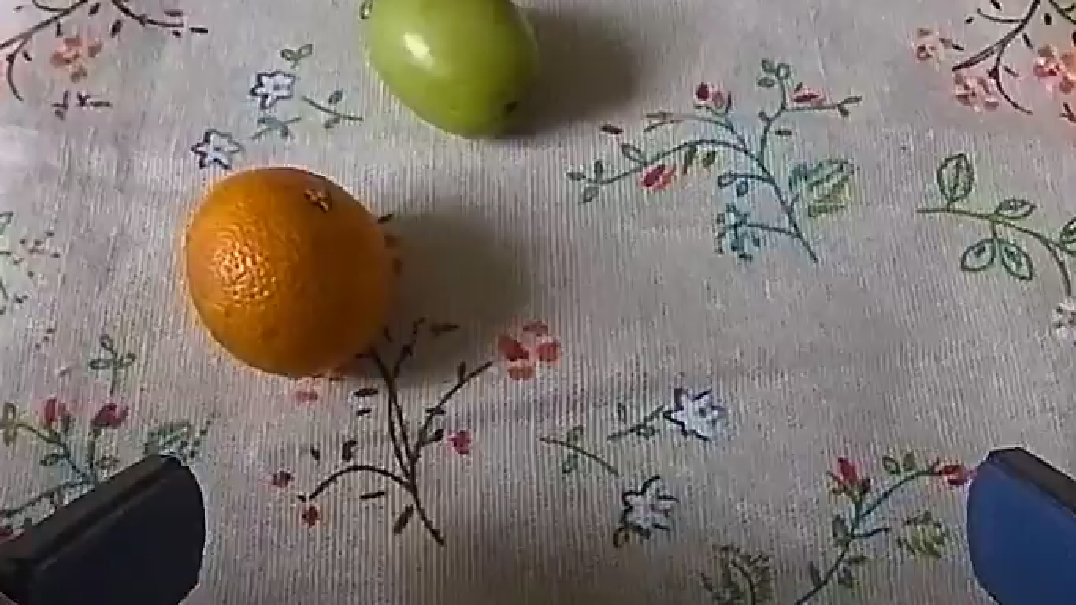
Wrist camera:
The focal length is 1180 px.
If this photo were rotated 180 degrees, which side of the orange at (284, 262) would the green fruit at (449, 41) be on: right or left?
left
Which side of the orange at (284, 262), left or right in the camera view, faces away from the green fruit at (449, 41)?
left
